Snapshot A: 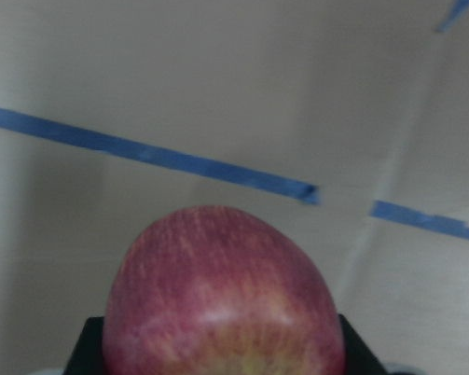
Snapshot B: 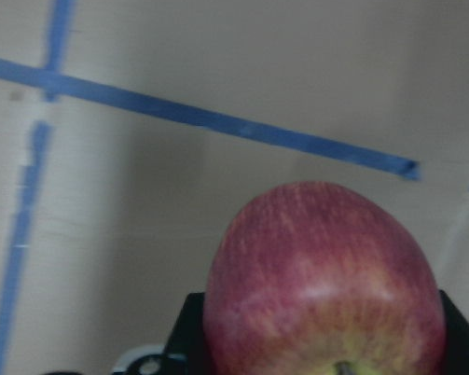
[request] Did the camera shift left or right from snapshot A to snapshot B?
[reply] left
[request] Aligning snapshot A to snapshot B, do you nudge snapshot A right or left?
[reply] right
